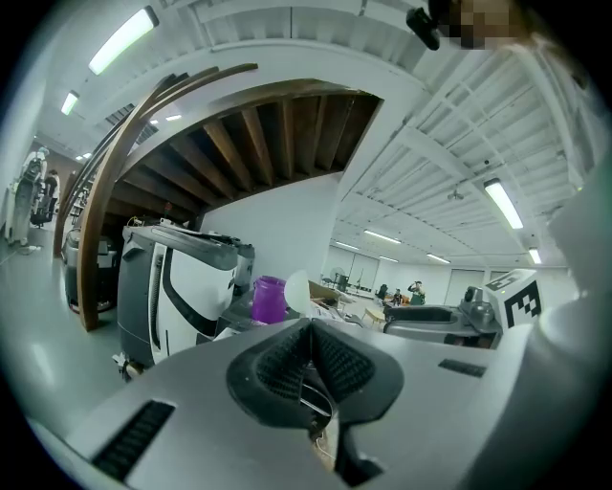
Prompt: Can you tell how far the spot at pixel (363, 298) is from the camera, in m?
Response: About 5.166 m

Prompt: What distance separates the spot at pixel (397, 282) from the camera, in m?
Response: About 5.065 m

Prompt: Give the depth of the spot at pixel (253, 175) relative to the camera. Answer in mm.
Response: About 1625 mm

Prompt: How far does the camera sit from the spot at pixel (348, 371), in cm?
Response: About 6.2 cm

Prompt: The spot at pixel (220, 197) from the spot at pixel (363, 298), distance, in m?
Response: About 5.426 m

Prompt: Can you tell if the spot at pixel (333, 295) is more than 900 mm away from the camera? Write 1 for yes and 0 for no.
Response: 1

